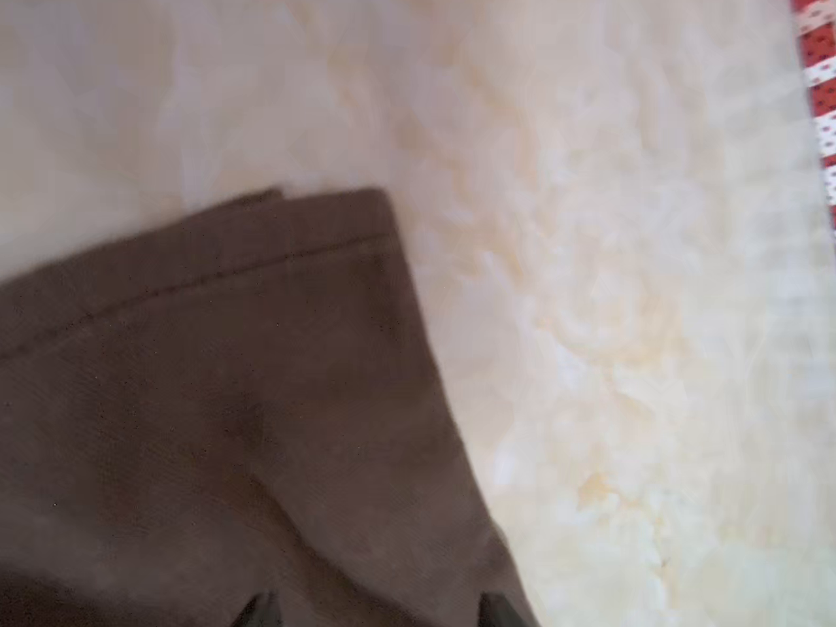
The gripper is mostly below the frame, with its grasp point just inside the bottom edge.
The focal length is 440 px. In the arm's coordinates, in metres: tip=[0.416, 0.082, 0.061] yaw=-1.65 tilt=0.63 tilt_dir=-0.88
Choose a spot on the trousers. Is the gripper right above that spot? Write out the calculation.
Trousers: at (82, 457)
Where the gripper would land: (307, 538)
Error right in the image ~ -0.058 m
Error up in the image ~ 0.030 m
Image right, in the arm's axes = (cos(yaw), sin(yaw)) = (cos(-1.65), sin(-1.65)) = (-0.079, -0.997)
Image up, in the arm's axes = (-sin(yaw), cos(yaw)) = (0.997, -0.079)
Move = error right * image right + error up * image up = -0.058 * (-0.079, -0.997) + 0.030 * (0.997, -0.079) = (0.034, 0.055) m
New position = tip + move = (0.416, 0.082) + (0.034, 0.055) = (0.450, 0.137) m
Distance to move = sqrt(0.034**2 + 0.055**2) = 0.065 m
Lined up (within 0.02 m)? 0.065 >= 0.02, so no
